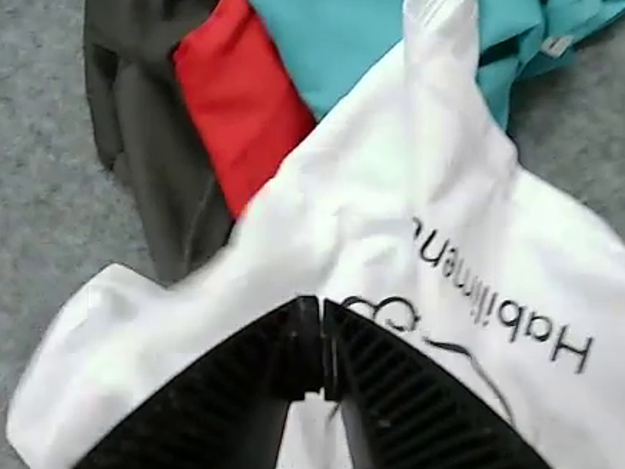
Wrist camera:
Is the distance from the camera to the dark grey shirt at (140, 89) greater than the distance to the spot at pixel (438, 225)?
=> Yes.
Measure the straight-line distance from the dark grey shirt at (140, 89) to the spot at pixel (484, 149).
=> They're about 158 millimetres apart.
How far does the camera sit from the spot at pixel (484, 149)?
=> Approximately 270 millimetres.
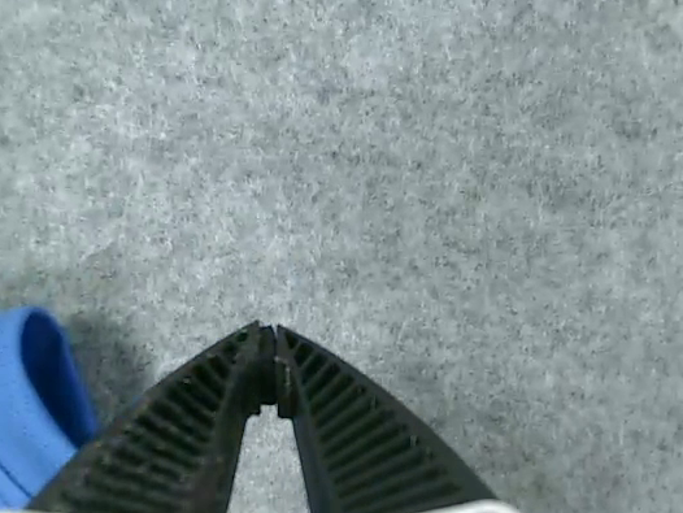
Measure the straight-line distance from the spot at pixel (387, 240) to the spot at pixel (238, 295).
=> They're about 48 millimetres apart.
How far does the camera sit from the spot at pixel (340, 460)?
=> Approximately 93 millimetres.
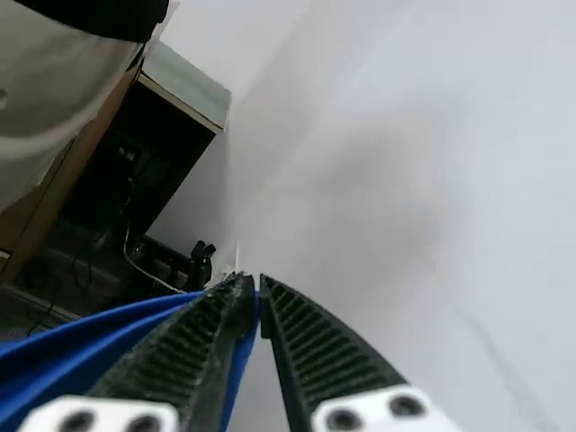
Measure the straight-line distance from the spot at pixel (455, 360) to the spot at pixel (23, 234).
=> They're about 951 millimetres apart.
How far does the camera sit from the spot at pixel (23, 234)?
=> Approximately 956 millimetres.
